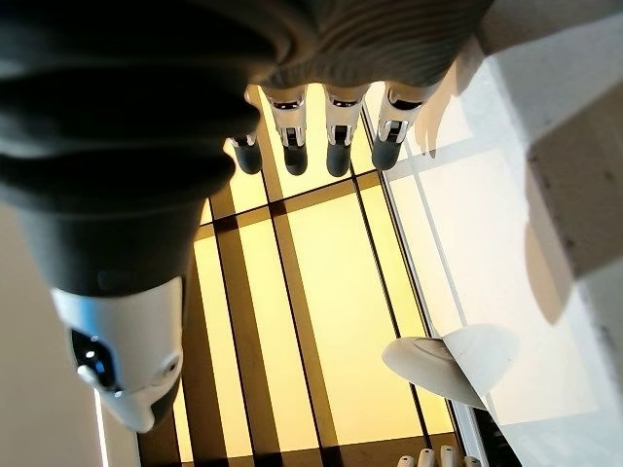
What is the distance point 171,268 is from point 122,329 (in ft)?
0.061

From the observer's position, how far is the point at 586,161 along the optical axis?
0.064m

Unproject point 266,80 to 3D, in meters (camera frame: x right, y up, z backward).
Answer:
(-0.008, 0.045, -0.082)

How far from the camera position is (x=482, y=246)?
12.4 centimetres

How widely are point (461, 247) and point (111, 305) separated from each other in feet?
0.491

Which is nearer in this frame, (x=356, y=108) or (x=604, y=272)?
(x=604, y=272)

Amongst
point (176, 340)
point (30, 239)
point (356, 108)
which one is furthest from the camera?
point (356, 108)

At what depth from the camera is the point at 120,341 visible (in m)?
0.073

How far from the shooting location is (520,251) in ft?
0.305

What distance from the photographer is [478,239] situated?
0.125 metres

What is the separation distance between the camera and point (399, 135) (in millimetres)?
146

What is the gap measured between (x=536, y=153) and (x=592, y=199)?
0.049ft

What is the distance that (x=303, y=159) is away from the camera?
16.8cm

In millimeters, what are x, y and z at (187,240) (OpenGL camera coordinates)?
(-25, 2, -70)

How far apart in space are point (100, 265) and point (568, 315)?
0.111 metres

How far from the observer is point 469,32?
7.3 cm

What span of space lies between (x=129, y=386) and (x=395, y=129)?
0.450 feet

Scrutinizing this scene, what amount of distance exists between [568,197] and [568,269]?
0.055ft

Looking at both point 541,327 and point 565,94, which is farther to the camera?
point 541,327

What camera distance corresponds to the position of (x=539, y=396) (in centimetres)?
12.2

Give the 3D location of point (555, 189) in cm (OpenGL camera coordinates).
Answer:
(5.7, 1.3, -6.8)

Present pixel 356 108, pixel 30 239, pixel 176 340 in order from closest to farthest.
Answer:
pixel 30 239
pixel 176 340
pixel 356 108
